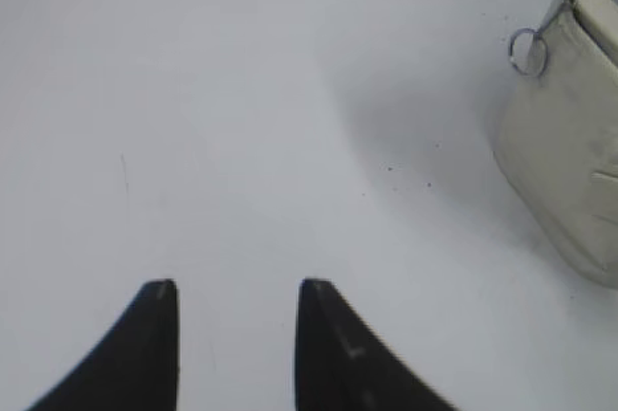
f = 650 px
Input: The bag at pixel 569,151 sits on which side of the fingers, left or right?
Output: right
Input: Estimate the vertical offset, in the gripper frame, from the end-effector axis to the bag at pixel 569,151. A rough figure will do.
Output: down 0.07 m
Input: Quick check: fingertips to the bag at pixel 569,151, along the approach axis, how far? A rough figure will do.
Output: about 0.26 m
